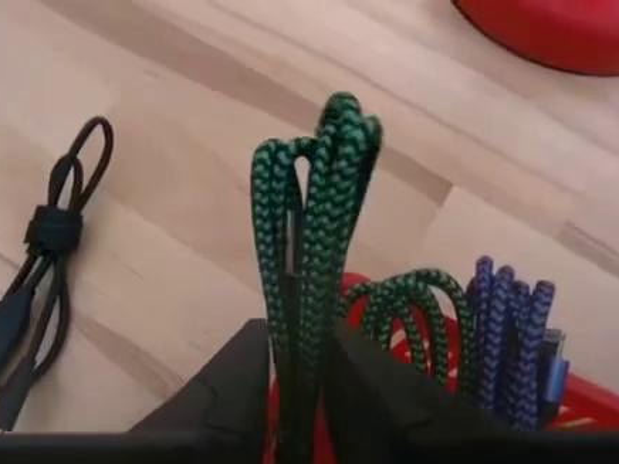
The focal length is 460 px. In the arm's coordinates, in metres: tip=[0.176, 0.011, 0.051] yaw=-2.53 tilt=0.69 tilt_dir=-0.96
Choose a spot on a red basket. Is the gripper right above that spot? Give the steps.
Red basket: pixel (595, 410)
Spot straight below the gripper: (297, 337)
Gap right in the picture: about 0.081 m
Gap up in the picture: about -0.017 m
Picture right, in the arm's axes = (cos(yaw), sin(yaw)) = (cos(-2.53), sin(-2.53)) = (-0.819, -0.574)
Picture up, in the arm's axes = (-sin(yaw), cos(yaw)) = (0.574, -0.819)
Move = gap right * picture right + gap up * picture up = 0.081 * (-0.819, -0.574) + (-0.017) * (0.574, -0.819) = (-0.076, -0.033) m
Target = tip + move = (0.176, 0.011) + (-0.076, -0.033) = (0.100, -0.022) m
Distance to move = sqrt((-0.076)^2 + (-0.033)^2) = 0.083 m
Lined up (within 0.02 m)? 0.083 >= 0.02, so no
